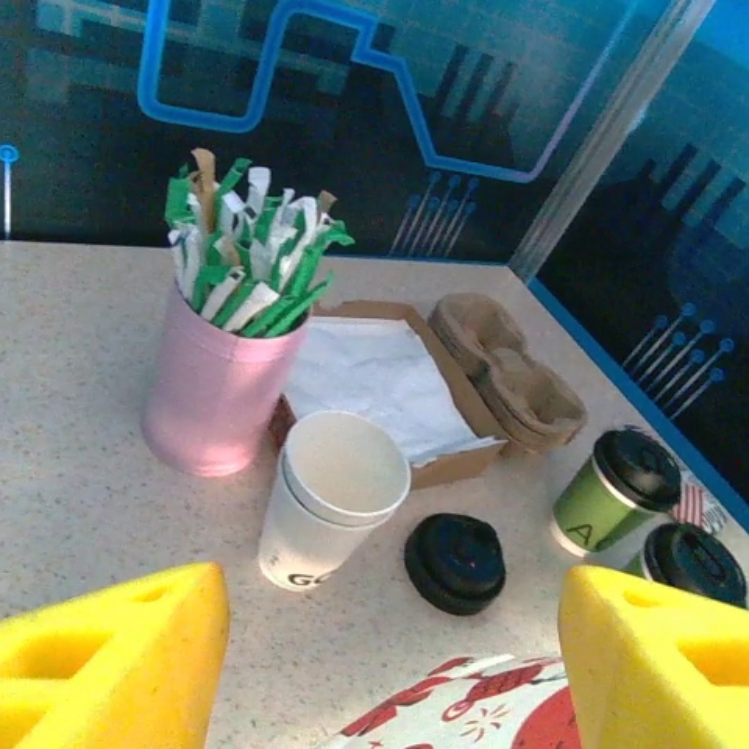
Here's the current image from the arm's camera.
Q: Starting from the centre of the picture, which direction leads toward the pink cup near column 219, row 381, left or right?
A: left
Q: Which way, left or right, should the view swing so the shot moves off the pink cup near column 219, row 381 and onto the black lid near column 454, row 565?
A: right
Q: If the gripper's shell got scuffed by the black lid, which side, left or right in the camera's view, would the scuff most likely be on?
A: right
